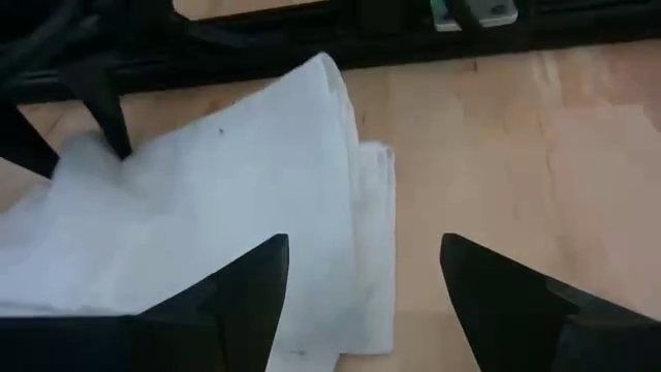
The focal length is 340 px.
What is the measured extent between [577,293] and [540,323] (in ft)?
0.037

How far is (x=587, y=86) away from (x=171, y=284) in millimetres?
243

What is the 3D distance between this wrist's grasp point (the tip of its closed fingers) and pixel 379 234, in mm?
45

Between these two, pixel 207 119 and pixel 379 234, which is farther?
pixel 207 119

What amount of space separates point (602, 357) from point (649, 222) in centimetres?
12.1

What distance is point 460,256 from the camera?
91 mm

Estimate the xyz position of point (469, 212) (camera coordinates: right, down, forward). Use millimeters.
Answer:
(63, 11, 151)

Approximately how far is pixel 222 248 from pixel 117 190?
8.9 cm

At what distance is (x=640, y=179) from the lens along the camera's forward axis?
0.476 ft

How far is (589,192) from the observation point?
0.146 meters

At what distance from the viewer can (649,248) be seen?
12.7cm

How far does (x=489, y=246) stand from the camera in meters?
0.140

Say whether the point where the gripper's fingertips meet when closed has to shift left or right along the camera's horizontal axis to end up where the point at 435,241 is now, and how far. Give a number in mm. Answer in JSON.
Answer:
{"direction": "right", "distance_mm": 35}

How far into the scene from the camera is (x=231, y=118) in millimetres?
209

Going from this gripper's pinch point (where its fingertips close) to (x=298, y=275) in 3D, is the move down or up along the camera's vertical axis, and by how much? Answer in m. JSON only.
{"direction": "down", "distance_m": 0.020}

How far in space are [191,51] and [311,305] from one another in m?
0.221

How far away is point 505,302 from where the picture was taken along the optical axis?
0.072 m

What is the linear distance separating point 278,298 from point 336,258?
5.8cm

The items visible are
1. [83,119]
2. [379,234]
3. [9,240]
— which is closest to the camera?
[379,234]

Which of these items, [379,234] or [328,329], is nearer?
[328,329]

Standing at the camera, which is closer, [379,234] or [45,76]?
[379,234]

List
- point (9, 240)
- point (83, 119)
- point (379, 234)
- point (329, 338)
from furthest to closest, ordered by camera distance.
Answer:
point (83, 119), point (9, 240), point (379, 234), point (329, 338)

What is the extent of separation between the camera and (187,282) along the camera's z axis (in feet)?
0.504

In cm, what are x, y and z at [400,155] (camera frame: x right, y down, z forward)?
(3.7, -1.7, 17.9)

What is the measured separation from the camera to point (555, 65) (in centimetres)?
20.0

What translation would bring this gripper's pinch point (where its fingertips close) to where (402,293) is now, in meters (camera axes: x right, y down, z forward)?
(0.018, 0.025, 0.025)

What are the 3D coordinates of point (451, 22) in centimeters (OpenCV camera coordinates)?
(7.9, -10.9, 21.7)
